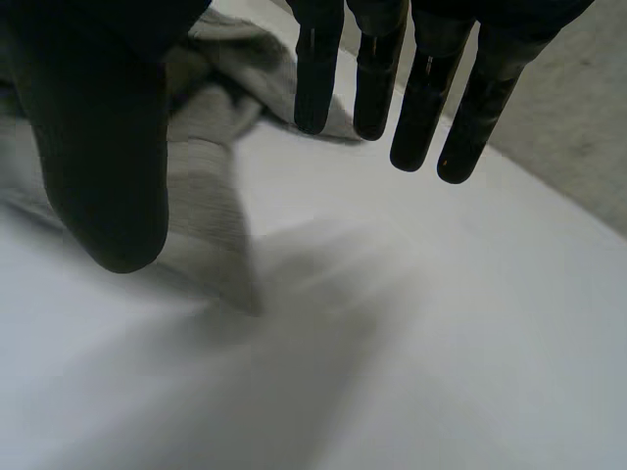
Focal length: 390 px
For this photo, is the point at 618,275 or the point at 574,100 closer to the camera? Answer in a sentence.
From the camera's viewpoint, the closer of the point at 618,275 and the point at 574,100 is the point at 618,275.

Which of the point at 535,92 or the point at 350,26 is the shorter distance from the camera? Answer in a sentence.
Between the point at 535,92 and the point at 350,26, the one that comes first in depth is the point at 535,92.

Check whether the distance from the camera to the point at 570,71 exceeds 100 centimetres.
No

